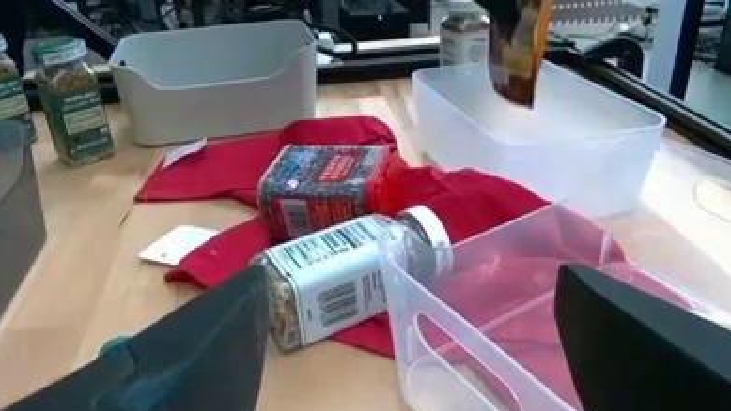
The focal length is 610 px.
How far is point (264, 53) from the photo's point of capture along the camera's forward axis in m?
0.685

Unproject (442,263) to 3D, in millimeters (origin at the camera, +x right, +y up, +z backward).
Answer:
(39, -29, -308)

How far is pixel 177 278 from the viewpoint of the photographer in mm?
383

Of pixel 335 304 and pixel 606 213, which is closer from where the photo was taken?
pixel 335 304

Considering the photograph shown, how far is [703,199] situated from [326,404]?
1.056 ft

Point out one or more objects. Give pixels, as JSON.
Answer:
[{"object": "clear tray", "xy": [538, 132]}]

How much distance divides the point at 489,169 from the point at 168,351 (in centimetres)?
35.3

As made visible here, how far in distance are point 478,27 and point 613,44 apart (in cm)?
23.1

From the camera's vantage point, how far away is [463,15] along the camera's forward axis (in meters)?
0.601

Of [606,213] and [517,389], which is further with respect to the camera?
[606,213]

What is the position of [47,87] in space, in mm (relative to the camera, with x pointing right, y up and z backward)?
(-279, 104, -525)

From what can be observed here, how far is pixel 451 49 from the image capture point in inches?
24.66

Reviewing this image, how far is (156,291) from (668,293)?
11.98 inches

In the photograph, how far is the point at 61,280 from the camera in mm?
392

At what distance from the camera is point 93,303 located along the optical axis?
36.8cm

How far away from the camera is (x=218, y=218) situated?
454 mm

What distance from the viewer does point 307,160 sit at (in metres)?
0.415

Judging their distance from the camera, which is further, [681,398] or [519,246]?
[519,246]
